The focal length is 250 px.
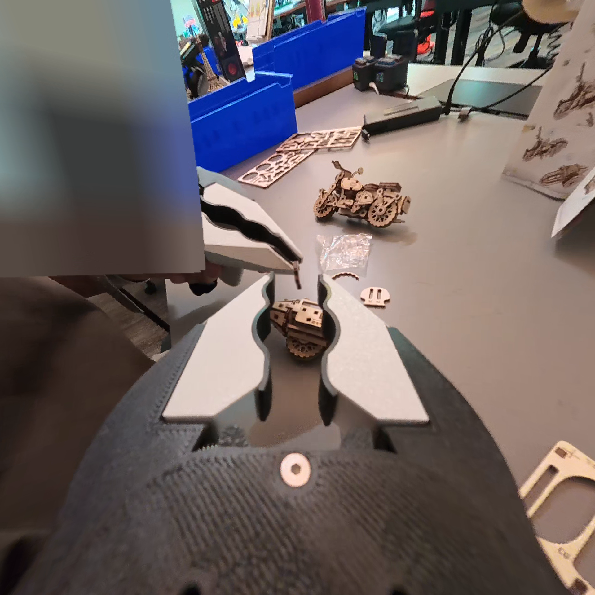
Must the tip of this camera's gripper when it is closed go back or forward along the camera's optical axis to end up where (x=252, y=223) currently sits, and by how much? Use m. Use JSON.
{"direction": "forward", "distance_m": 0.032}

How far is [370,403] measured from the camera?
6.7cm

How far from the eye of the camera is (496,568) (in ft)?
0.127

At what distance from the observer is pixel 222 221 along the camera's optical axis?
0.657ft

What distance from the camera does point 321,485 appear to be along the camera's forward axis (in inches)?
1.88

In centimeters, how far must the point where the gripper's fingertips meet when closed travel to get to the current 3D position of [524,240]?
24.3

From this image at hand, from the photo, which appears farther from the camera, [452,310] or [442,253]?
[442,253]

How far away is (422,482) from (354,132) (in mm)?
578

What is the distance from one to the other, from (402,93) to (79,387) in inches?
30.45

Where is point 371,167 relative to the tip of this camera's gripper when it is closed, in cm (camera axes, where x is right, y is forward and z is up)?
(12.0, 25.2, 19.6)

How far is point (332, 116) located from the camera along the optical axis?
1.940 ft

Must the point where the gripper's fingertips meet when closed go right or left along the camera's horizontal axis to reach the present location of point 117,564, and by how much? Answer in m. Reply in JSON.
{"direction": "left", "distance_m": 0.028}

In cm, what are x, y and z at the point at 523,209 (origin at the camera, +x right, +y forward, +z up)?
(24.3, 26.8, 9.4)

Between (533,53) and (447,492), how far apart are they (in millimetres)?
2624

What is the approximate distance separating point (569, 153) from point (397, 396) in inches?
13.50

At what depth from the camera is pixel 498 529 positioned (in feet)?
0.150

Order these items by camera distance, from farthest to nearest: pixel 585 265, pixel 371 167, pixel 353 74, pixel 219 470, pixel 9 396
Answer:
pixel 353 74 > pixel 371 167 > pixel 585 265 > pixel 9 396 > pixel 219 470

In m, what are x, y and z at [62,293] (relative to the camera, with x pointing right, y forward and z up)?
(-0.230, 0.245, 0.004)

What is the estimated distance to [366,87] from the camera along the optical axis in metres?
0.641

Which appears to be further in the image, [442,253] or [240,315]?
[442,253]

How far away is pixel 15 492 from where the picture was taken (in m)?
0.140

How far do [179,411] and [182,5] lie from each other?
622.9cm

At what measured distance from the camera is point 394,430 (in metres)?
0.061

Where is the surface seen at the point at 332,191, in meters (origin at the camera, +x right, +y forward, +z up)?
(0.046, 0.327, 0.139)

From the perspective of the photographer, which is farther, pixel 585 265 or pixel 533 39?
pixel 533 39

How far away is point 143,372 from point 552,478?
0.331 meters

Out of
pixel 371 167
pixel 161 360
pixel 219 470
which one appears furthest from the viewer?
pixel 371 167
